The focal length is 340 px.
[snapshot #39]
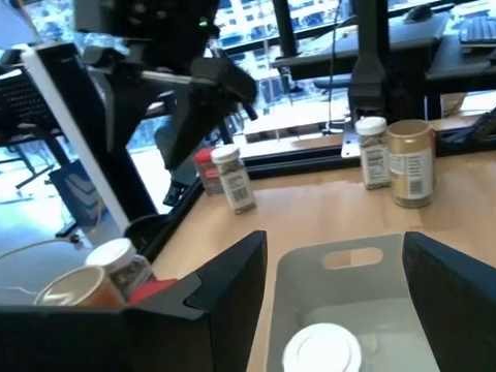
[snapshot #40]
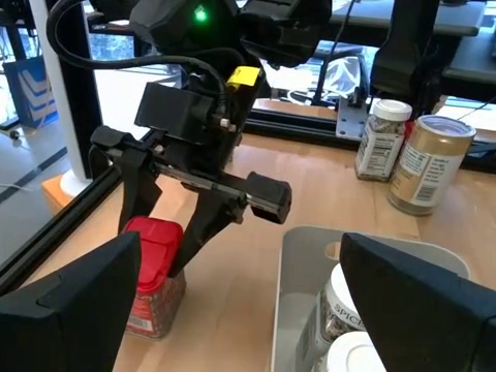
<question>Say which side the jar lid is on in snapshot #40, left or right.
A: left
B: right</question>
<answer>B</answer>
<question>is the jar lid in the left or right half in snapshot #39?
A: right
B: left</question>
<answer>A</answer>
